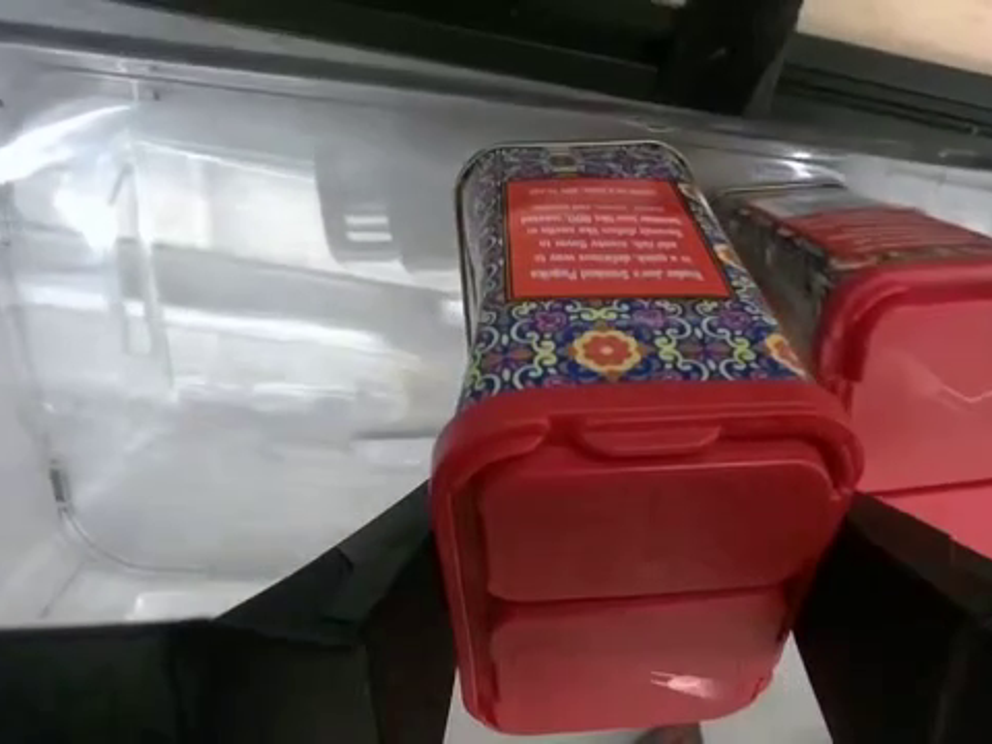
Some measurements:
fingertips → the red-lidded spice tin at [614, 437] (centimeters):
4
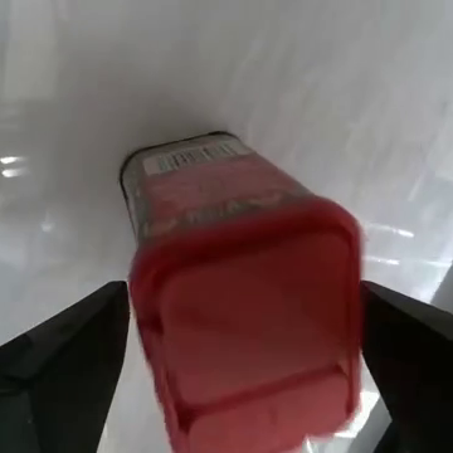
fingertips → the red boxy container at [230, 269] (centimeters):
3
